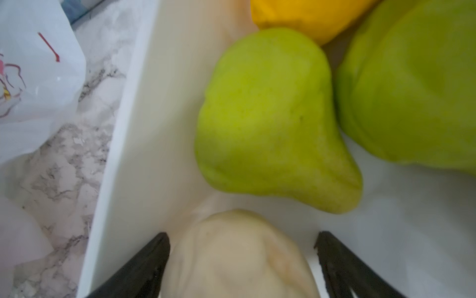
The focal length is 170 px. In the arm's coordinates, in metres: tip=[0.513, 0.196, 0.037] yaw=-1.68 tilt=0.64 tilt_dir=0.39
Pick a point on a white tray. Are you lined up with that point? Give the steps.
White tray: pixel (409, 230)
Where the gripper would land if lowered vertically: (251, 228)
Error right in the picture ≈ 0.087 m
Error up in the picture ≈ 0.010 m
Picture right, in the arm's axes = (cos(yaw), sin(yaw)) = (cos(-1.68), sin(-1.68)) = (-0.109, -0.994)
Picture up, in the arm's axes = (-sin(yaw), cos(yaw)) = (0.994, -0.109)
Move = error right * picture right + error up * picture up = 0.087 * (-0.109, -0.994) + 0.010 * (0.994, -0.109) = (0.000, -0.088) m
New position = tip + move = (0.513, 0.196) + (0.000, -0.088) = (0.513, 0.108) m
Distance to move = sqrt(0.000^2 + (-0.088)^2) = 0.088 m
Lined up (within 0.02 m)? 0.088 >= 0.02, so no
